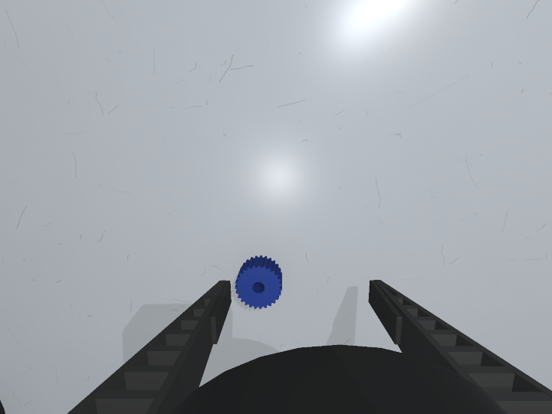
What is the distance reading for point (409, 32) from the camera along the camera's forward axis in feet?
0.44

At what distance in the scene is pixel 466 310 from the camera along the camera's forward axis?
0.534 feet

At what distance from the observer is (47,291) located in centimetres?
16.8

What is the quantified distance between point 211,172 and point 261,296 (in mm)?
79

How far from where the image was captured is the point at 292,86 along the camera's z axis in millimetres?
140

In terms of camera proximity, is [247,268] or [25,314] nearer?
[247,268]

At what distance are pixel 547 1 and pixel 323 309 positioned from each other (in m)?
0.21

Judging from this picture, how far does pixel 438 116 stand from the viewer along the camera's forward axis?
0.462 feet

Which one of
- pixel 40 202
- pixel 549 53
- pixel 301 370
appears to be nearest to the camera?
pixel 301 370

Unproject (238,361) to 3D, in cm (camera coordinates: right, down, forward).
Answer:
(-2.6, 10.8, 17.5)

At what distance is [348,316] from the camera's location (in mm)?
166

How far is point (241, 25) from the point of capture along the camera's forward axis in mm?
135

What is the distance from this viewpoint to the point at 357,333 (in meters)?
0.17

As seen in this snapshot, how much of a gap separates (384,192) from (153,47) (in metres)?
0.15

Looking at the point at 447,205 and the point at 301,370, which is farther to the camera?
the point at 447,205

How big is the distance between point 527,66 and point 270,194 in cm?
15.6

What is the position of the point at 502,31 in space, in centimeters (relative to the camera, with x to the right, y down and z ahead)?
(12.0, -9.3, 13.2)

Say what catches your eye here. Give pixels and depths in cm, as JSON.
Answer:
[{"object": "gear", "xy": [262, 274], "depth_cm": 14.5}]
